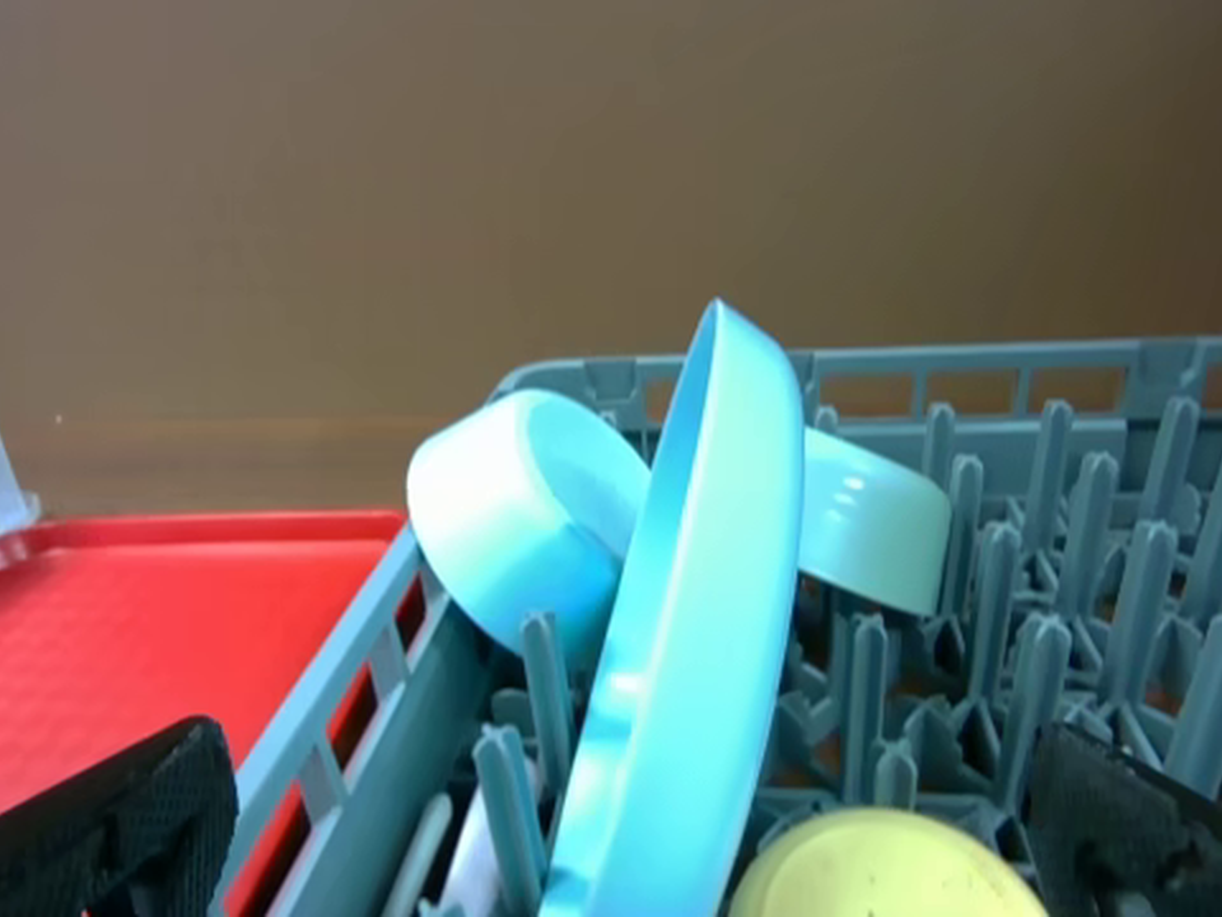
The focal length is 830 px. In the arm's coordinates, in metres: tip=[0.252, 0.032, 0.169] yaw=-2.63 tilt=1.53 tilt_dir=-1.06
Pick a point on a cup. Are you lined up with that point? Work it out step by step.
Cup: at (892, 864)
Going straight down, the gripper lands: below the picture
Offset right in the picture ≈ 0.048 m
Offset up in the picture ≈ 0.045 m
Picture right, in the arm's axes = (cos(yaw), sin(yaw)) = (cos(-2.63), sin(-2.63)) = (-0.872, -0.490)
Picture up, in the arm's axes = (-sin(yaw), cos(yaw)) = (0.490, -0.872)
Move = offset right × picture right + offset up × picture up = 0.048 × (-0.872, -0.490) + 0.045 × (0.490, -0.872) = (-0.020, -0.063) m
Target = tip + move = (0.252, 0.032) + (-0.020, -0.063) = (0.232, -0.031) m
Length of the move = √((-0.020)² + (-0.063)²) = 0.066 m
Lined up (within 0.02 m)? 0.066 ≥ 0.02, so no
